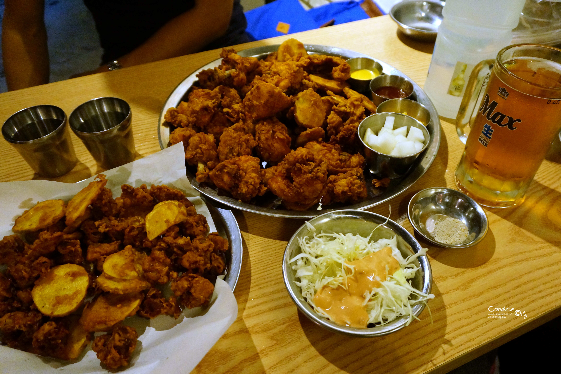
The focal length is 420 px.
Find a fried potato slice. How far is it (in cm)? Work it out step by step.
Pixel: (109, 310)
Edges: (79, 323), (143, 296)
Apparent size = sqrt((143 - 79)^2 + (323 - 296)^2) = 69 px
Actual size ≈ 6.0 cm
Depth = focal length * actual size / apparent size = 420 * 6.0 / 69 = 36.5 cm
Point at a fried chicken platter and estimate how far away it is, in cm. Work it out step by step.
Pixel: (276, 133)
Edges: (164, 108), (398, 182)
Apparent size = sqrt((398 - 164)^2 + (182 - 108)^2) = 245 px
Actual size ≈ 30.8 cm
Depth = focal length * actual size / apparent size = 420 * 30.8 / 245 = 52.8 cm
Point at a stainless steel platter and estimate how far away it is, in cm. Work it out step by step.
Pixel: (274, 201)
Edges: (157, 132), (436, 152)
Apparent size = sqrt((436 - 157)^2 + (152 - 132)^2) = 280 px
Actual size ≈ 33.6 cm
Depth = focal length * actual size / apparent size = 420 * 33.6 / 280 = 50.4 cm
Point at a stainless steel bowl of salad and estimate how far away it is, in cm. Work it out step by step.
Pixel: (357, 273)
Edges: (284, 252), (433, 296)
Apparent size = sqrt((433 - 284)^2 + (296 - 252)^2) = 155 px
Actual size ≈ 14.2 cm
Depth = focal length * actual size / apparent size = 420 * 14.2 / 155 = 38.5 cm
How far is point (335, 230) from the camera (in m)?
0.43
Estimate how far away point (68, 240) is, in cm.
40.2
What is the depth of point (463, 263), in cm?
43.0
